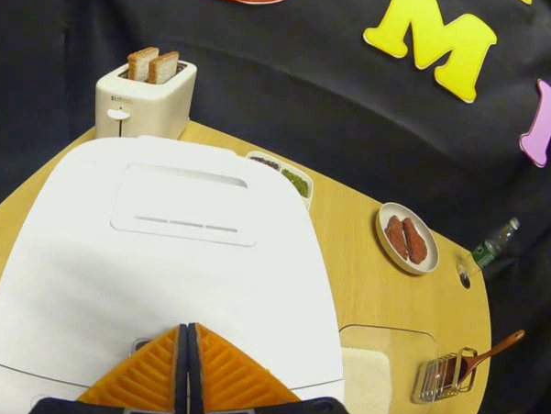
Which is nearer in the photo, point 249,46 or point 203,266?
point 203,266

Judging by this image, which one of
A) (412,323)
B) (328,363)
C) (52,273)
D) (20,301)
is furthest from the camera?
(412,323)

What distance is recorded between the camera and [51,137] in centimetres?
60.3

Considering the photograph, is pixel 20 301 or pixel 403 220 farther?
pixel 403 220

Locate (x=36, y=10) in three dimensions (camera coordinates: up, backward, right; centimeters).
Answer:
(50.4, -32.7, -46.6)

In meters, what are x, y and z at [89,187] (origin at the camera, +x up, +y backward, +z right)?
(0.016, -0.179, -0.132)

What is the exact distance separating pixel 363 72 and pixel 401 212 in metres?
0.367

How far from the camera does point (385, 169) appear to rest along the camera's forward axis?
747 millimetres

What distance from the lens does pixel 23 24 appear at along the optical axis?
0.324m

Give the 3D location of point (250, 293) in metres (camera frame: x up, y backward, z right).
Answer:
(-0.061, -0.176, -0.014)

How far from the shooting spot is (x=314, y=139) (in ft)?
2.295

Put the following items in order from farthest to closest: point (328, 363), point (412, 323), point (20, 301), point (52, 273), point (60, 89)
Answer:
1. point (60, 89)
2. point (412, 323)
3. point (328, 363)
4. point (52, 273)
5. point (20, 301)

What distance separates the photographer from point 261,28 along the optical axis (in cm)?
52.3

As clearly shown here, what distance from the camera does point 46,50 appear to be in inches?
16.85

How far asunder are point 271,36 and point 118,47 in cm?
36.6

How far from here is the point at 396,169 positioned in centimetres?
74.5

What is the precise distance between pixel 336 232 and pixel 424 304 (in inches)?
9.75

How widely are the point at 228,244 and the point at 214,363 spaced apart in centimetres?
10.1

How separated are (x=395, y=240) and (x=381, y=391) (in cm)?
32.5

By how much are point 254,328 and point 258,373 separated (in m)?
0.060

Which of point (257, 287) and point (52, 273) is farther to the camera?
point (257, 287)

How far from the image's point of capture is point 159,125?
15.02 inches

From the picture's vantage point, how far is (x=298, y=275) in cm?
20.0
